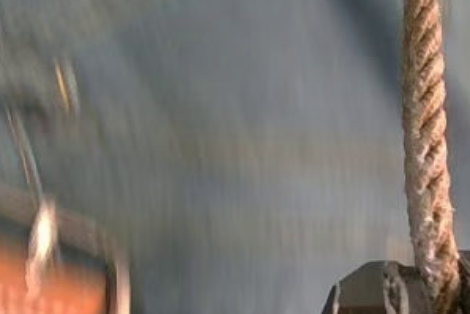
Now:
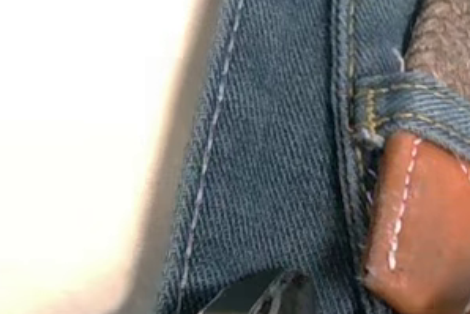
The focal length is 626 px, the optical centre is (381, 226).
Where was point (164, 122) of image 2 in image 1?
out of view
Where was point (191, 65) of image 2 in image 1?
out of view
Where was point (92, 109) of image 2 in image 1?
out of view
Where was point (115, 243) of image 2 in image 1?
out of view
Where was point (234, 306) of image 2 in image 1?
on the gripper
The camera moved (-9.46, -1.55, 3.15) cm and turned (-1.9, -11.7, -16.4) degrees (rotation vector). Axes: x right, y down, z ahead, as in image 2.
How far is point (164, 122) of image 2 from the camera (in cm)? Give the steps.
Same point in image 1: out of view, so can't triangulate
Depth by eye ≈ 10.3 cm
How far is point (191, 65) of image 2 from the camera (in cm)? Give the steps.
Same point in image 1: out of view, so can't triangulate
Depth by eye ≈ 10.8 cm
